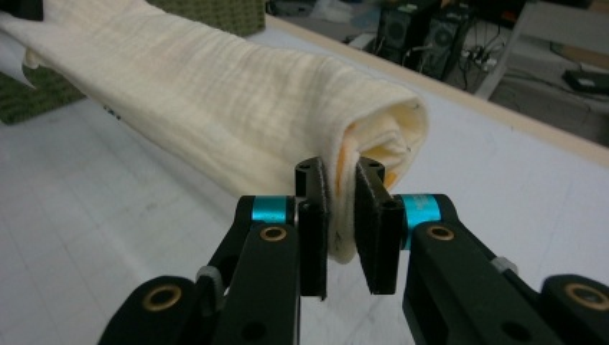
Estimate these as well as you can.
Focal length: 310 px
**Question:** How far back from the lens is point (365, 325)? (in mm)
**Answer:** 198 mm

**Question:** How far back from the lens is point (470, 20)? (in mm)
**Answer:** 1594 mm

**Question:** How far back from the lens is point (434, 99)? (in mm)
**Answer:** 390 mm

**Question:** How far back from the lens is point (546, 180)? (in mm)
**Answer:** 296 mm

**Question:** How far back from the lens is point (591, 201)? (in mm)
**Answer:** 278 mm

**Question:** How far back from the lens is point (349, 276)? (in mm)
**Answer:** 222 mm

